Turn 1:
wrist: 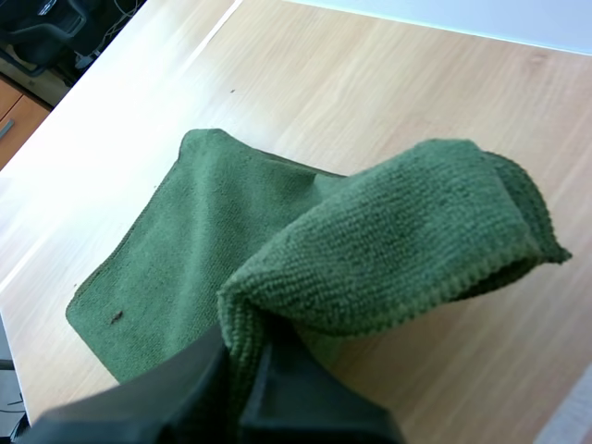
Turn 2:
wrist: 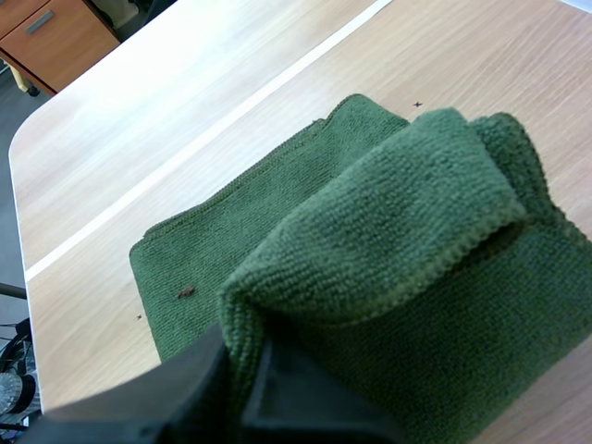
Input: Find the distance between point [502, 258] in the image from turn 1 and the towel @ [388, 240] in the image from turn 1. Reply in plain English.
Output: I get 0.025 metres.
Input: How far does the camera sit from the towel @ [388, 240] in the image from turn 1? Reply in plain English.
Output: The camera is 0.085 metres from the towel @ [388, 240] in the image from turn 1.
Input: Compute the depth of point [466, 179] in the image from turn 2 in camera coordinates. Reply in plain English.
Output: I'd say 0.081 metres.
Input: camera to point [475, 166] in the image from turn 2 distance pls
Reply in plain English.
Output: Roughly 0.083 metres.
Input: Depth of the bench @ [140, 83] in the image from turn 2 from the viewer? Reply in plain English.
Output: The camera is 0.366 metres from the bench @ [140, 83] in the image from turn 2.
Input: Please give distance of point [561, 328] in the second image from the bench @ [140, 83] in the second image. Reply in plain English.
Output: approx 0.397 metres
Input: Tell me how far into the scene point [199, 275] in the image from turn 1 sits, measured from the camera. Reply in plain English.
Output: Somewhere near 0.247 metres.
